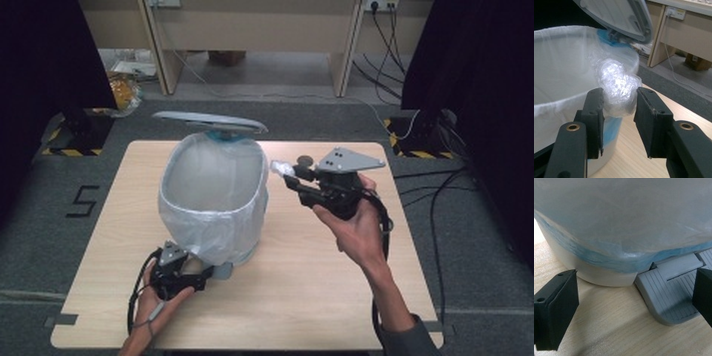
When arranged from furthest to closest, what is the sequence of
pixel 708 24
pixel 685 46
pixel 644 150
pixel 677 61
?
1. pixel 677 61
2. pixel 685 46
3. pixel 708 24
4. pixel 644 150

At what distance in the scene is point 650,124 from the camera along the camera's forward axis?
0.265 ft

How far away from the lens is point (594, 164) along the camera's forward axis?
1.012 feet

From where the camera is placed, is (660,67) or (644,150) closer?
(644,150)

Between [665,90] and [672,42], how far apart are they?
468 mm

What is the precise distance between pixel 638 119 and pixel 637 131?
33.7cm

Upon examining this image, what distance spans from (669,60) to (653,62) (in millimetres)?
285

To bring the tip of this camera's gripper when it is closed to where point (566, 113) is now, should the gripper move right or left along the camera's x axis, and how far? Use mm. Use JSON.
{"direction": "left", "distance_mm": 51}

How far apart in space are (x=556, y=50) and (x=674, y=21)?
1.438m

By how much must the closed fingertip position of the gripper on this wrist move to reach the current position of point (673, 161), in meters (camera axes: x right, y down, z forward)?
(0.026, 0.026, -0.038)

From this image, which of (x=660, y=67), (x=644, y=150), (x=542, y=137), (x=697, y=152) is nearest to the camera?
(x=697, y=152)

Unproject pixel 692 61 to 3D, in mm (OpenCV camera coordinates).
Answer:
(787, -320, 1946)

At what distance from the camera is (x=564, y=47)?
0.989 ft

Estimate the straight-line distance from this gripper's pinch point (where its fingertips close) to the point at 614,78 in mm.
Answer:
15

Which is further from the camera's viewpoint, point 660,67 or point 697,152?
point 660,67

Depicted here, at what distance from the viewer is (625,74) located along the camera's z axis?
0.123 meters

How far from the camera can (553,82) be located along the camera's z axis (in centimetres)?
33.2

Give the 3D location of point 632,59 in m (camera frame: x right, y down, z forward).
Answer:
(0.012, -0.040, 0.222)

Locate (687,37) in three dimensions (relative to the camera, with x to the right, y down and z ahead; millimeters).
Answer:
(563, -458, 1498)

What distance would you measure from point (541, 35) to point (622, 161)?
304mm

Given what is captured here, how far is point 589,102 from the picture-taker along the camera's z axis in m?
0.085

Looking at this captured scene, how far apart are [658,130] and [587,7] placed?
0.268 meters

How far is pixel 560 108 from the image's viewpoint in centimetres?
14.5

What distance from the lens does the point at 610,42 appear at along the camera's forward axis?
0.834 ft

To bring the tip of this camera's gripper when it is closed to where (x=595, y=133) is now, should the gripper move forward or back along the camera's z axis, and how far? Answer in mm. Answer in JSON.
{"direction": "back", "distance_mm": 38}

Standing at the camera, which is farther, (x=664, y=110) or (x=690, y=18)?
(x=690, y=18)

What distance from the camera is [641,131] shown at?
3.72 inches
